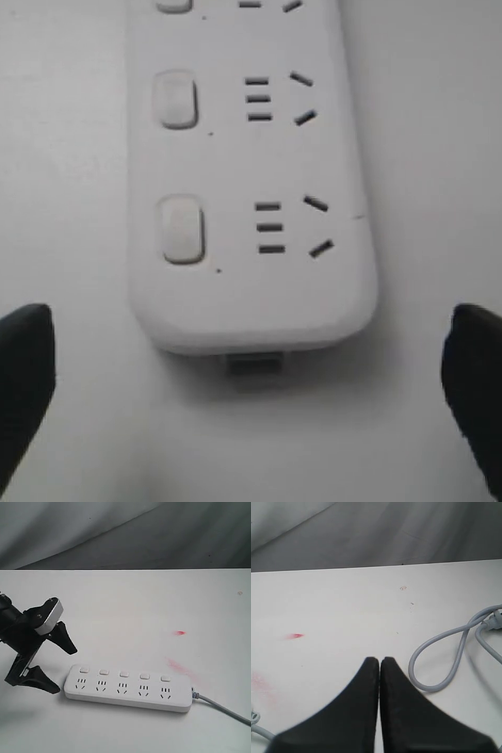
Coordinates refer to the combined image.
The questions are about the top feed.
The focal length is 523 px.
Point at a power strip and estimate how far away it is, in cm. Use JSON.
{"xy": [251, 280], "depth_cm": 14.3}
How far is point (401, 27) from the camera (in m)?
0.205
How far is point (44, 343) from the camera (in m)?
0.113
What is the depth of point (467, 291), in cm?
17.4
